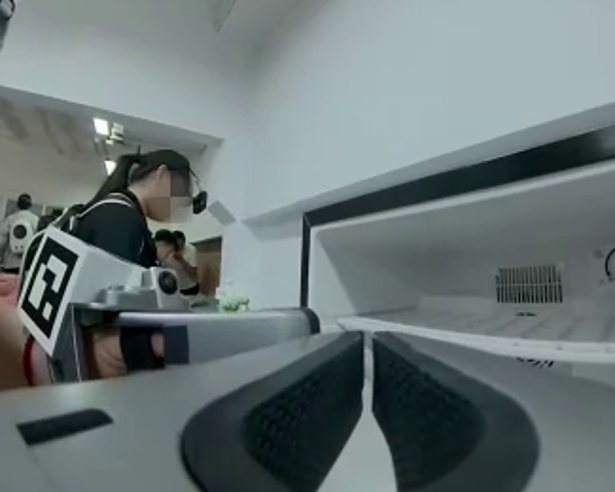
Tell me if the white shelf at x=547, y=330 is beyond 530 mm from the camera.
no

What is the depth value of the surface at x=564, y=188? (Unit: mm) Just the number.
132

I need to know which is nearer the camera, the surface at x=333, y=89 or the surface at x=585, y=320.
surface at x=585, y=320

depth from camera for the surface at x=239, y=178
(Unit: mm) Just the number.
2243

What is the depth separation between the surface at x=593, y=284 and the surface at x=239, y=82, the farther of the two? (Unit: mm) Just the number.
2079

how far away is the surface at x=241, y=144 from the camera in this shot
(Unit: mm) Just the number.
2279

